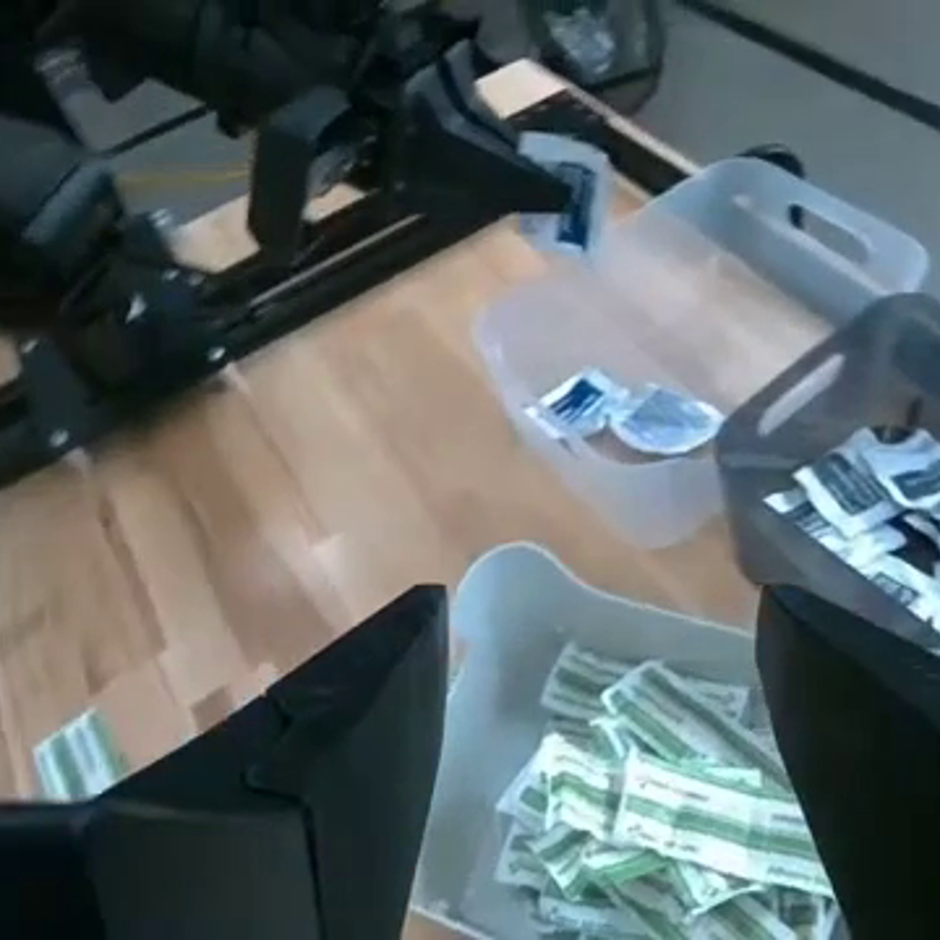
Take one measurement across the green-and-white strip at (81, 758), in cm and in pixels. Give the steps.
Actual size ≈ 3.9 cm
Edge pixels: (39, 783), (111, 741)
Size in the image = √((111 - 39)² + (783 - 741)²) = 83 px
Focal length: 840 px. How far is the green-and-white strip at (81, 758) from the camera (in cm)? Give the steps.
Depth = focal length · actual size / size in the image = 840 · 3.9 / 83 = 39.5 cm
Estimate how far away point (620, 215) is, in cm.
58.9
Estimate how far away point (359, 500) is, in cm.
48.0
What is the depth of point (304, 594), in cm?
44.8
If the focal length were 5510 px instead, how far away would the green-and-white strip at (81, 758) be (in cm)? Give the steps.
Depth = focal length · actual size / size in the image = 5510 · 3.9 / 83 = 258.9 cm
